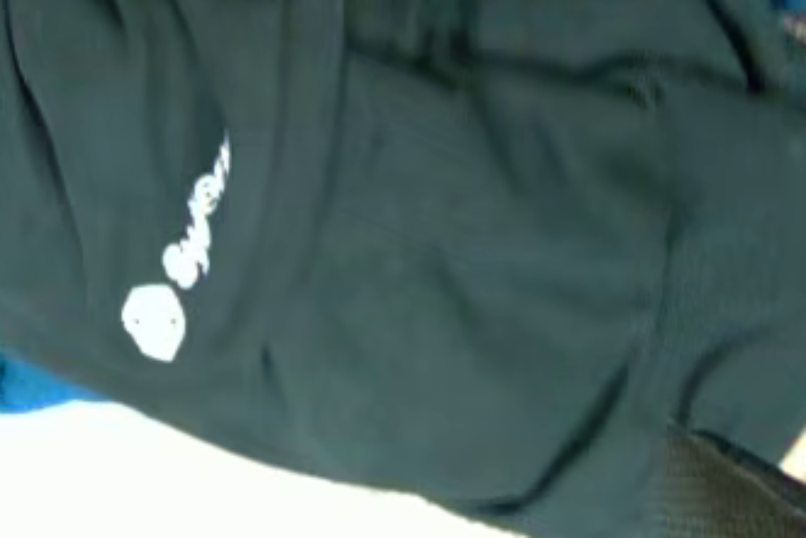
Query: State whether the black garment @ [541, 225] appears left or right of the gripper.
Result: right
Query: Under 20 cm from my fingertips to the small white logo @ [152, 310]?
Result: yes
Query: How far should the end effector advance along its axis to be level with the black garment? Answer in centimeters.
Result: approximately 10.4 cm
